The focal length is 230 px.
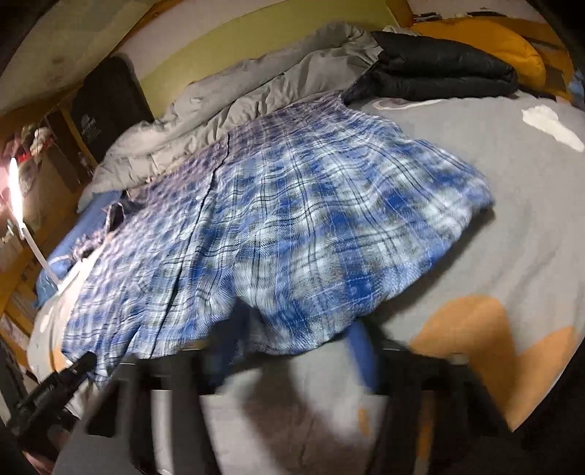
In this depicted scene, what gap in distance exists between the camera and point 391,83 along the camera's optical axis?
0.278 meters

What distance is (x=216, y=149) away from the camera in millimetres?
559

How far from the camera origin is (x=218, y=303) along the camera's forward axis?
13.3 centimetres

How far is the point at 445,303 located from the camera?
3.41 inches

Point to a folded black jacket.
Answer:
[439, 69]

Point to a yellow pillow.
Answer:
(512, 42)

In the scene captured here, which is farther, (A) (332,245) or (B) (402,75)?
(B) (402,75)

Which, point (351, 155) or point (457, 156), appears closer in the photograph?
point (457, 156)

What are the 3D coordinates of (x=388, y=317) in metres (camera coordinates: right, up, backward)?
(0.047, -0.035, -0.097)

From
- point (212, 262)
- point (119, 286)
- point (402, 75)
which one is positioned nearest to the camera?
point (212, 262)

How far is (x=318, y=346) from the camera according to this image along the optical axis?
0.357ft

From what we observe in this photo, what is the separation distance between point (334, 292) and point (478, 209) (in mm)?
98

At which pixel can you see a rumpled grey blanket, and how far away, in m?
(237, 99), 0.669 m

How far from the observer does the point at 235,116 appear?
67.7 centimetres

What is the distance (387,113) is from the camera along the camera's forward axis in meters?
0.283

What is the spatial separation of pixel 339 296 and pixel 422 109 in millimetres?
322

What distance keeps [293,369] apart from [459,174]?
0.529ft

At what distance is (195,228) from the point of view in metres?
0.238

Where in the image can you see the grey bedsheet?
[512,219]

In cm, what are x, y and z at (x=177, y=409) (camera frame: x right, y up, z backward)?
(-3.2, -4.7, -4.4)

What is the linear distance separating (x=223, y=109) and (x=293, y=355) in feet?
2.721
